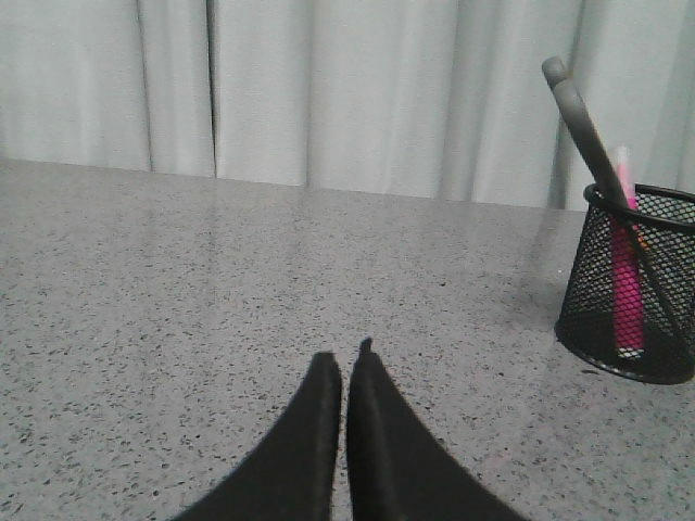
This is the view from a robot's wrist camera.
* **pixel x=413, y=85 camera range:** 57.8 centimetres
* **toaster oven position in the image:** not in the image
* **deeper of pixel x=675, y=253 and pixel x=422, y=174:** pixel x=422, y=174
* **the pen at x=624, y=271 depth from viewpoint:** 30.3 centimetres
